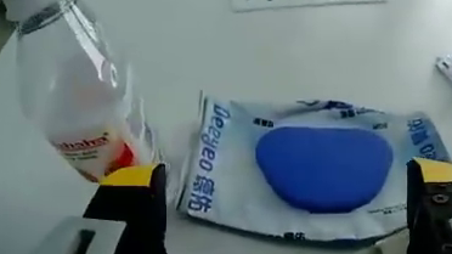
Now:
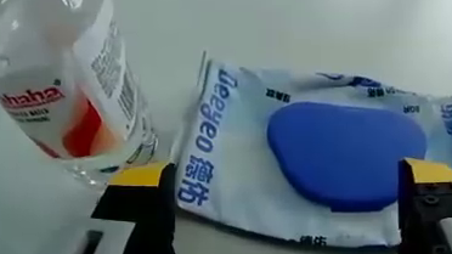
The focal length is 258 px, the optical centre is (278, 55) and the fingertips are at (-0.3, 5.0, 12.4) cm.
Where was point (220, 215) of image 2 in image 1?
[221, 218]
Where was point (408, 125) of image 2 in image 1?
[377, 140]
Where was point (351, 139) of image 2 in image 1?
[325, 154]
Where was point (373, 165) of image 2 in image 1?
[346, 175]
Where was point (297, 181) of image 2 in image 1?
[281, 191]
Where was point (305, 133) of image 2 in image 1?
[287, 152]
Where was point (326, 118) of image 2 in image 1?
[304, 139]
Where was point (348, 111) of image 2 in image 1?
[322, 132]
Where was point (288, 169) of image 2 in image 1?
[273, 181]
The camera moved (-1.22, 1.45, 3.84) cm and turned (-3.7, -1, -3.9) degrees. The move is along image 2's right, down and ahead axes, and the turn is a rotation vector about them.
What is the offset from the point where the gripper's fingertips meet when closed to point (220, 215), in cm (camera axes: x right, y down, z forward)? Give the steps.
Same point in image 1: (221, 218)
Lens distortion: too large to triangulate
Depth by eye ≈ 11.4 cm
Right of the camera ≈ -3.1 cm
Down from the camera ≈ 8.4 cm
From the fingertips = (right, down, depth) - fingertips = (-3.1, 8.4, 11.4) - (-0.3, 5.0, 12.4) = (-2.8, 3.4, -1.0) cm
Would closing now pinch that exact spot? no
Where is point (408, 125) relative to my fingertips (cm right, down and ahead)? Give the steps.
Same point in image 1: (377, 140)
Lens distortion: too large to triangulate
Depth by eye ≈ 16.6 cm
Right of the camera ≈ 9.5 cm
Down from the camera ≈ 5.1 cm
From the fingertips = (right, down, depth) - fingertips = (9.5, 5.1, 16.6) - (-0.3, 5.0, 12.4) = (9.8, 0.1, 4.2) cm
Would closing now pinch that exact spot? no
